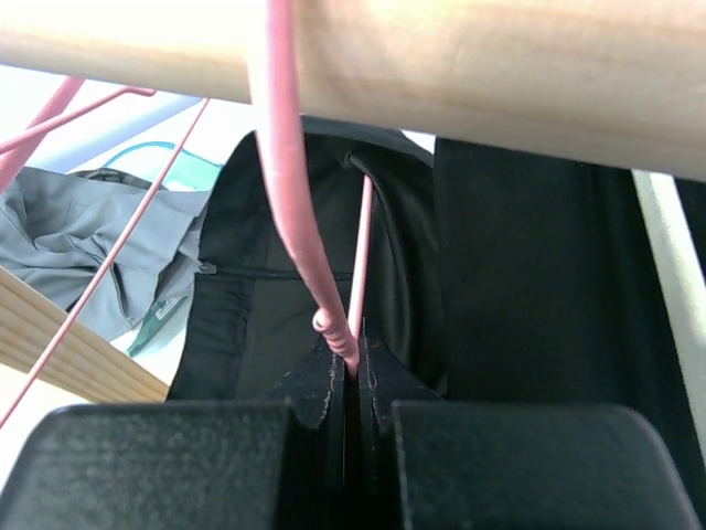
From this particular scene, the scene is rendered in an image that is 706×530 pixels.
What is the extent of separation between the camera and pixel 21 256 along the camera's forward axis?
1.734ft

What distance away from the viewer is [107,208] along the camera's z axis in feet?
1.936

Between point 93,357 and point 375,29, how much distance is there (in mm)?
363

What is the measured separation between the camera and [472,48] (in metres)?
0.063

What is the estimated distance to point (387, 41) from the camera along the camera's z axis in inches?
2.54

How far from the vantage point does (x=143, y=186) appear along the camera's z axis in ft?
2.193

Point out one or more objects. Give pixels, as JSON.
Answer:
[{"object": "pink hanger", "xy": [289, 199]}]

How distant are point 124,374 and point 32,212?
35.1cm

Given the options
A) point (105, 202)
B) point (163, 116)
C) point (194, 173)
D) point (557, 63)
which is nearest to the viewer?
point (557, 63)

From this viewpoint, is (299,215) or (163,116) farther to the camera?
(163,116)

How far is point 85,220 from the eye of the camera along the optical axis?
593 millimetres

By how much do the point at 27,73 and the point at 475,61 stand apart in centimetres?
86.2

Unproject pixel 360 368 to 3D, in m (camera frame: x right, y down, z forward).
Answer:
(0.001, 0.022, 0.098)

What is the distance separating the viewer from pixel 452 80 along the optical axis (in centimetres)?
6.7

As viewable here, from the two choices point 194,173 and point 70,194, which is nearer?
point 70,194

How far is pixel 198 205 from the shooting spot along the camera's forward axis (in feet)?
2.004

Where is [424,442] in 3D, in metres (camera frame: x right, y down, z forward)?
(0.005, 0.013, 0.032)

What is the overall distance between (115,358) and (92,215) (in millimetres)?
317
